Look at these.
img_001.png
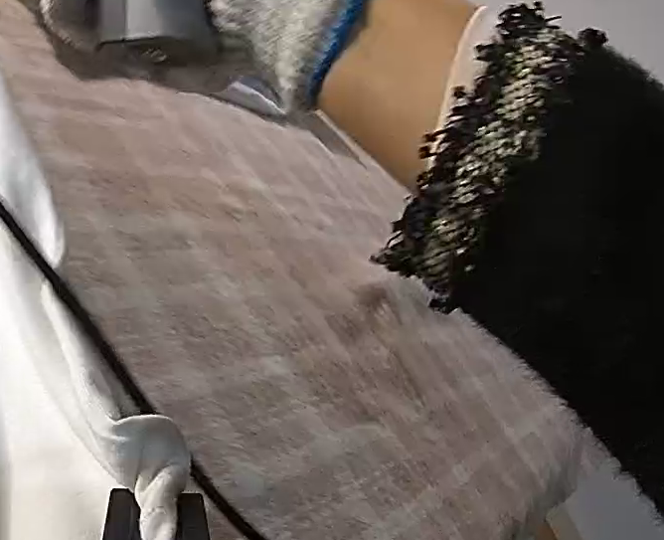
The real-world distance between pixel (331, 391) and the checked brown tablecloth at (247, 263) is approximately 7.3 cm.
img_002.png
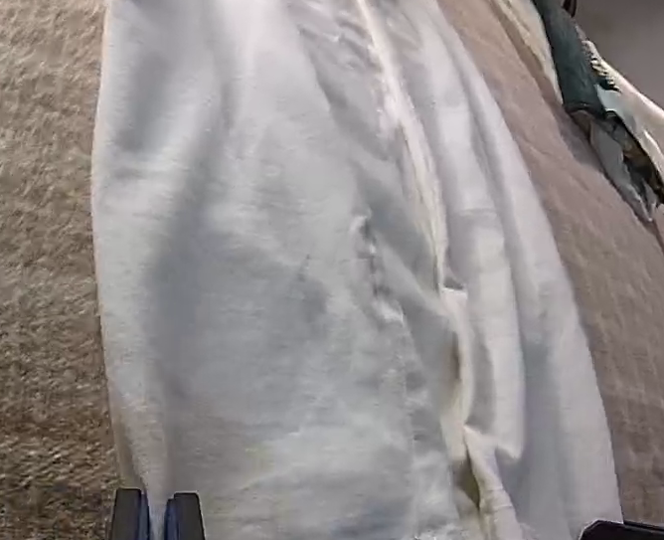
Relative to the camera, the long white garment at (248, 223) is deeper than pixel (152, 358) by 4.1 cm.
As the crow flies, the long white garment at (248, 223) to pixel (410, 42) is 20.7 cm.
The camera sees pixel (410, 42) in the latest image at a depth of 33.3 cm.
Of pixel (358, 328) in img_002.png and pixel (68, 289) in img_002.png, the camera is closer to pixel (68, 289) in img_002.png.
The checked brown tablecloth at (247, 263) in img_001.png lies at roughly 28.8 cm from the camera.
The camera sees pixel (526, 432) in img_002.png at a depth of 22.0 cm.
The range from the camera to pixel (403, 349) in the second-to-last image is 33.7 cm.
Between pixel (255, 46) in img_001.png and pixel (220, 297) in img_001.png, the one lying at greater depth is pixel (220, 297) in img_001.png.
